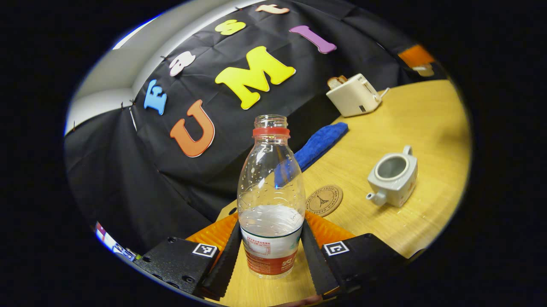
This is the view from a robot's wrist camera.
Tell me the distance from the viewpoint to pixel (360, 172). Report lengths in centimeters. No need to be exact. 24 centimeters.
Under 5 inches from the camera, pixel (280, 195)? Yes.
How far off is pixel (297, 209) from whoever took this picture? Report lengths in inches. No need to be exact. 4 inches.
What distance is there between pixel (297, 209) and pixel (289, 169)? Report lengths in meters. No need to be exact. 0.04 meters.
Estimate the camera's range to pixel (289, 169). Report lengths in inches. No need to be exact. 4 inches.
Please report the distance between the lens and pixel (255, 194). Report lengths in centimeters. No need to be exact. 9 centimeters.
